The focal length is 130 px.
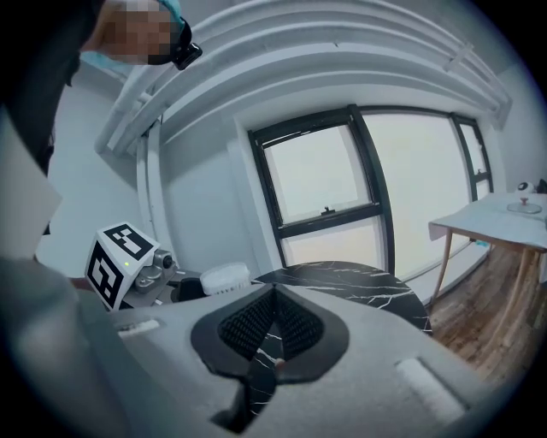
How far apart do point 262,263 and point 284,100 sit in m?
1.101

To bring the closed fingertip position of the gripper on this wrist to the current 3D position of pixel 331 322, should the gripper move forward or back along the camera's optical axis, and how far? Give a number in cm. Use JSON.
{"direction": "back", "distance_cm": 5.5}

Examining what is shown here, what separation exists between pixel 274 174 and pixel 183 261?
106.3 cm

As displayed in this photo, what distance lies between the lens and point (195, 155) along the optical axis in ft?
2.668

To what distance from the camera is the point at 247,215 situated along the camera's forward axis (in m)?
0.765

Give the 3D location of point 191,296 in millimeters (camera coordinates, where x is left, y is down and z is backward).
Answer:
(123, 113, -153)

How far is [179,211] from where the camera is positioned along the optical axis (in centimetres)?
87.6

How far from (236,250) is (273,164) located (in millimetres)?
751

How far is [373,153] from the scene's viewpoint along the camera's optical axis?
80.7 cm

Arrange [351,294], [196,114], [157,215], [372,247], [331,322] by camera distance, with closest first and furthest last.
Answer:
1. [331,322]
2. [351,294]
3. [157,215]
4. [196,114]
5. [372,247]

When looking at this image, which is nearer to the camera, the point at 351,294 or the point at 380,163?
the point at 351,294

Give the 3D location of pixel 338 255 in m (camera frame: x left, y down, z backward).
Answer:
(-0.550, 0.314, -1.022)

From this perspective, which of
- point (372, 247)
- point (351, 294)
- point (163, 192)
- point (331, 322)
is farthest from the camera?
point (372, 247)

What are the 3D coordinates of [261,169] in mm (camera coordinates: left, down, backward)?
(110, -395, -997)

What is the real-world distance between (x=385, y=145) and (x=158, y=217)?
6.203ft

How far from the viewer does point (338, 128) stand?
91.9 centimetres

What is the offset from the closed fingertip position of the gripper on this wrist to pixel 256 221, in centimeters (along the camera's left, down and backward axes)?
(10.0, -4.0, -65.3)

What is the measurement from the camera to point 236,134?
0.735 meters

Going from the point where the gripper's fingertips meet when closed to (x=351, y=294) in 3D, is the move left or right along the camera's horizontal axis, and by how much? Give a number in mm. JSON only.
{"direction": "right", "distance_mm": 283}

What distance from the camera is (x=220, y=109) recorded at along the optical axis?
74.8 centimetres

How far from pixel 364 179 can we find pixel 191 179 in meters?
1.370

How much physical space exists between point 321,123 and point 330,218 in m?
0.785

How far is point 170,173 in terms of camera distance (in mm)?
872

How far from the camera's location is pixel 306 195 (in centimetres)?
104.4

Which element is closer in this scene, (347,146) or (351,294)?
(351,294)

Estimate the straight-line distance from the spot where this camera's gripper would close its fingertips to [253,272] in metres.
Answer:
0.764

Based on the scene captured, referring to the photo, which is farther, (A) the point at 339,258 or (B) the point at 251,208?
(A) the point at 339,258
